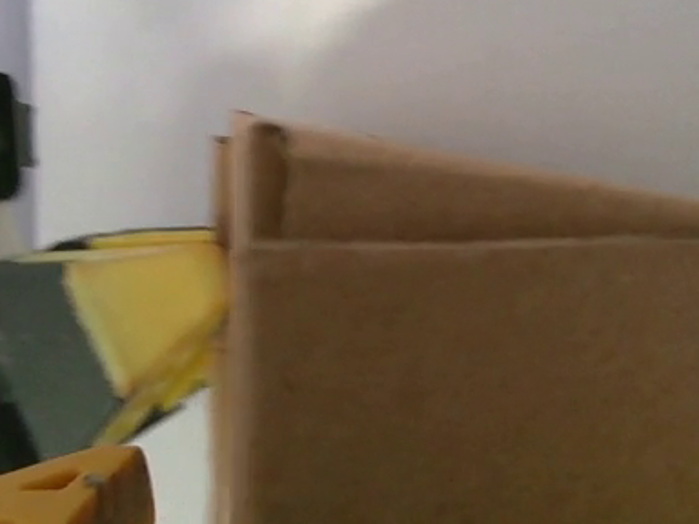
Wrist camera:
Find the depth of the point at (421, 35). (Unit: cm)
Roughly 17.1 cm.
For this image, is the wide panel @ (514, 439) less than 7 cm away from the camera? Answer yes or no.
Yes.
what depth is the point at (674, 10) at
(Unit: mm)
Roughly 115 mm.
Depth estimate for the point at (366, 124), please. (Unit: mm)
Roughly 194 mm.
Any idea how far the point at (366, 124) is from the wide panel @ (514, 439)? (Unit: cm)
Roughly 14.8 cm.
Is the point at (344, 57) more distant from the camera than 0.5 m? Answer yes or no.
No.
